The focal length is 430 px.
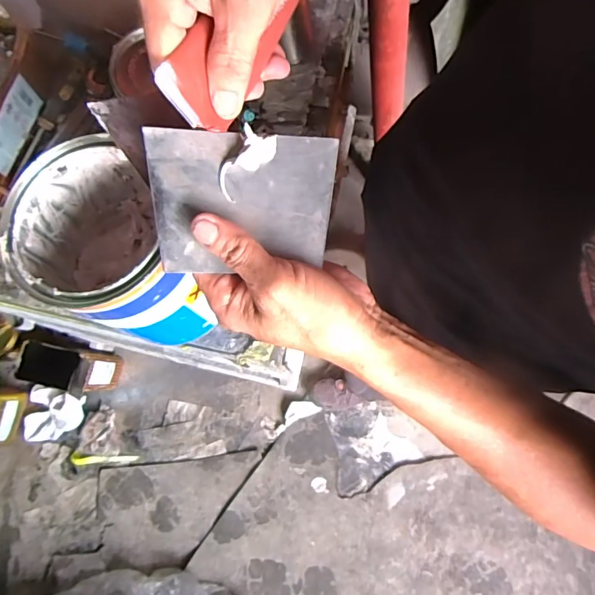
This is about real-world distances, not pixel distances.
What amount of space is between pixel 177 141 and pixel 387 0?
0.635 metres

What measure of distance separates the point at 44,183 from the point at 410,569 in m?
1.291

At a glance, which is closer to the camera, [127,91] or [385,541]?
[127,91]

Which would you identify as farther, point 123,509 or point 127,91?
point 123,509

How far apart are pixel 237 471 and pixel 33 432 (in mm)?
614

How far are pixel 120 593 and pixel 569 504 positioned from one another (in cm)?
127.4

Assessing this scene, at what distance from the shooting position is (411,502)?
48.34 inches

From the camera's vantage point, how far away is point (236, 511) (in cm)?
122.5

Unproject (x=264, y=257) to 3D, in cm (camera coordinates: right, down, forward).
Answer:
(-2.0, -2.4, 25.9)

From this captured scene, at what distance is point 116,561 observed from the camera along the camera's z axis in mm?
1212

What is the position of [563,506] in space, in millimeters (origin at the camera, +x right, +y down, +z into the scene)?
(176, 138, 284)

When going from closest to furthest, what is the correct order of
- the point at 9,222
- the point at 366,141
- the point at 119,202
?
the point at 9,222 → the point at 119,202 → the point at 366,141

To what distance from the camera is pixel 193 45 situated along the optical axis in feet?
0.773

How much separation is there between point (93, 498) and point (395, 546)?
88.5cm

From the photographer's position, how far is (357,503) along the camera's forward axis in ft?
3.991

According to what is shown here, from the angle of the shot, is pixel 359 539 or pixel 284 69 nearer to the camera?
pixel 284 69

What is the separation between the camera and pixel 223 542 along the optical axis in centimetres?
120.7

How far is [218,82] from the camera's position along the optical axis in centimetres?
24.7

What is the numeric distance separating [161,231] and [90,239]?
0.926ft

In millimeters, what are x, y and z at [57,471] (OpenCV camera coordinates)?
(-707, 513, 1265)

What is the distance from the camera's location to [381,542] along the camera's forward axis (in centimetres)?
123.3

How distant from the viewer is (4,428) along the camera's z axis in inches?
48.71

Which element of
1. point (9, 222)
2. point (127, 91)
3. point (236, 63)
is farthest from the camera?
point (127, 91)
